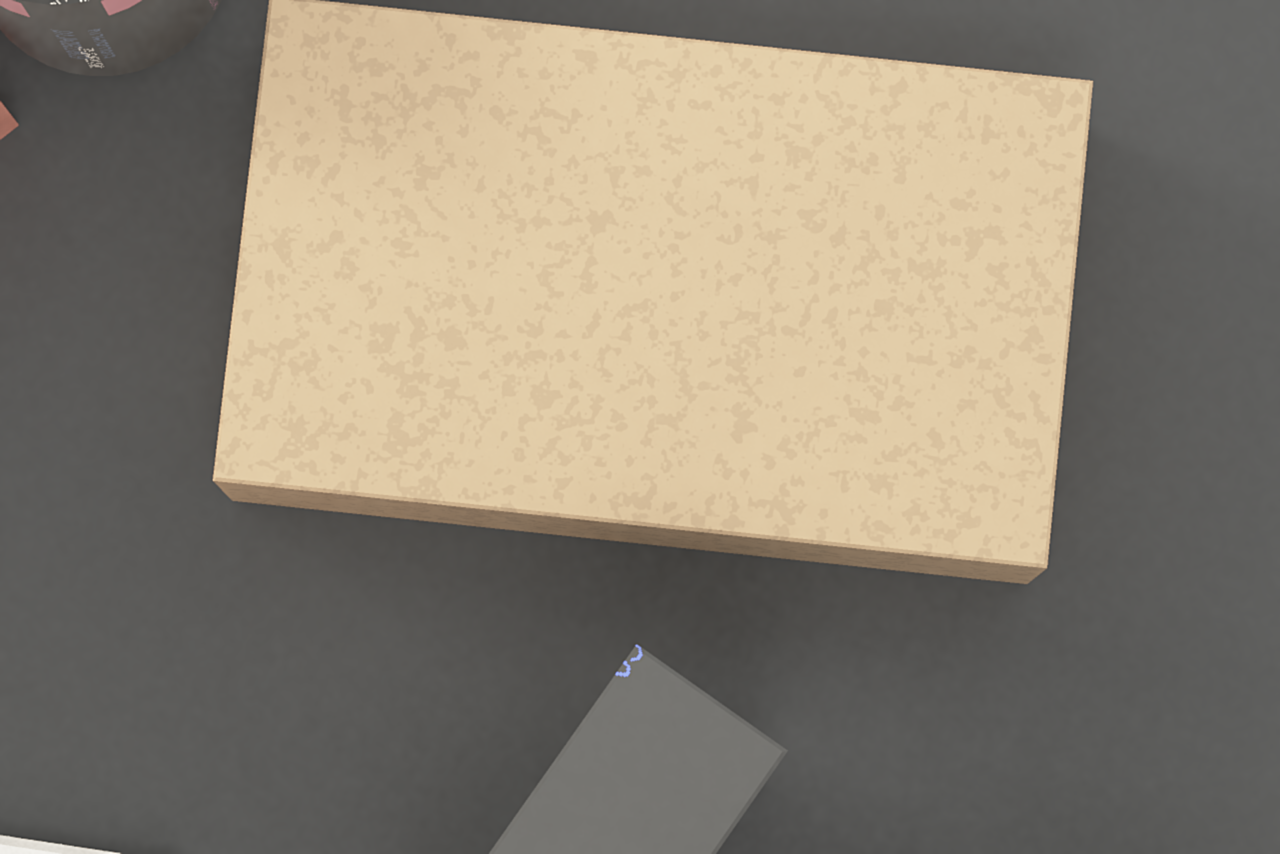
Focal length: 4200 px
- the box near [654, 290] ↔ pixel [358, 368] distance (millimeters): 69
- pixel [33, 127] z-depth (millimeters): 1004
- lens-to-box near [654, 290] distance (millimeters): 951
- pixel [339, 85] range from camera (millimeters): 956
- camera depth of pixel [619, 514] (millimeters): 945
- pixel [1074, 296] depth value (millimeters): 1000
- camera range to pixel [757, 415] (millimeters): 948
